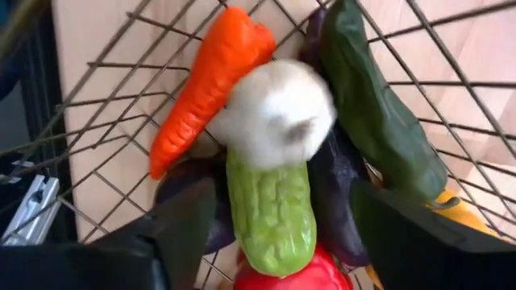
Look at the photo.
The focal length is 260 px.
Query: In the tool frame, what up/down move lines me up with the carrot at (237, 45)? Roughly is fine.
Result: 0.06 meters up
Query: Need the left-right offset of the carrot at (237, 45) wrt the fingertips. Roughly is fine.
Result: 0.02 meters left
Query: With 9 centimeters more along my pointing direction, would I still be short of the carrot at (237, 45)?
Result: nope
